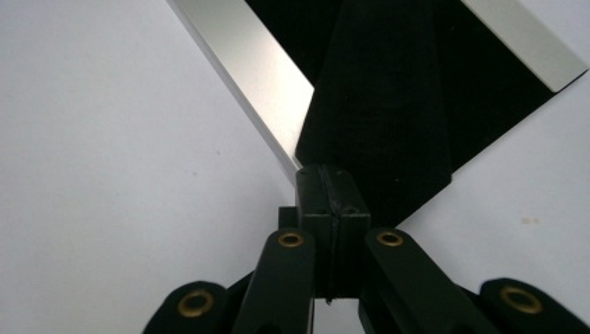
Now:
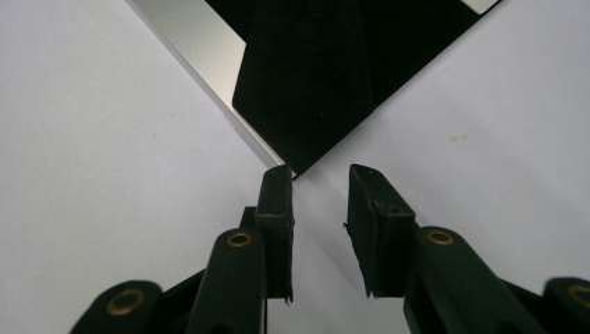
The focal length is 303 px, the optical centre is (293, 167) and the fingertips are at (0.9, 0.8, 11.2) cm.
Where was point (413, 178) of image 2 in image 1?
[483, 261]
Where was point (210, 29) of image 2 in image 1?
[271, 62]
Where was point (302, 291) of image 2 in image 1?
out of view
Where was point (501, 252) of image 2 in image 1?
out of view
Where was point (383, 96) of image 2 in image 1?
[457, 166]
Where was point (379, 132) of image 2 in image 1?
[447, 204]
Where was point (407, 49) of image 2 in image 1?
[482, 117]
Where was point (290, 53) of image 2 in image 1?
[360, 104]
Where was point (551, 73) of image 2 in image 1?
out of view
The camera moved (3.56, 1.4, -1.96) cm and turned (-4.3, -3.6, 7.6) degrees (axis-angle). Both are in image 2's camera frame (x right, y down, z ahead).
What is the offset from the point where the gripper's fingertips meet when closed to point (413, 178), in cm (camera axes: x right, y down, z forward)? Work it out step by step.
In image 1: (483, 261)
Lens distortion: small
Corrected for the turn = (483, 261) rotated by (4.3, 3.6, -7.6) degrees = (517, 213)
Shift in x = 517 - 413 = 104 px
Pixels from centre = 517 - 293 = 224 px
Depth = (focal length * move right - pixels from centre * move ahead) / shift = (303 * 3.56 - 224 * (-1.96)) / 104 = (1078.68 - (-439.04)) / 104 = 1517.72 / 104 = 14.6 cm
Right of the camera = (x - centre x) * depth / focal length = (413 - 293) * 14.6 / 303 = 5.8 cm
Down from the camera = (y - centre y) * depth / focal length = (178 - 167) * 14.6 / 303 = 0.5 cm
From the fingertips = (right, down, depth) - fingertips = (5.8, 0.5, 14.6) - (0.9, 0.8, 11.2) = (4.9, -0.3, 3.4) cm
Between the fingers? no
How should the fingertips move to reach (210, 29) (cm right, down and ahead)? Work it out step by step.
In image 1: (271, 62)
Lens distortion: small
Corrected for the turn = (271, 62) rotated by (4.3, 3.6, -7.6) degrees = (274, 39)
Shift in x = 274 - 210 = 64 px
Pixels from centre = 274 - 293 = -19 px
Depth = (focal length * move right - pixels from centre * move ahead) / shift = (303 * 3.56 - (-19) * (-1.96)) / 64 = (1078.68 - 37.24) / 64 = 1041.44 / 64 = 16.3 cm
Right of the camera = (x - centre x) * depth / focal length = (210 - 293) * 16.3 / 303 = -4.5 cm
Down from the camera = (y - centre y) * depth / focal length = (29 - 167) * 16.3 / 303 = -7.4 cm
From the fingertips = (right, down, depth) - fingertips = (-4.5, -7.4, 16.3) - (0.9, 0.8, 11.2) = (-5.4, -8.2, 5.1) cm
Between the fingers? no
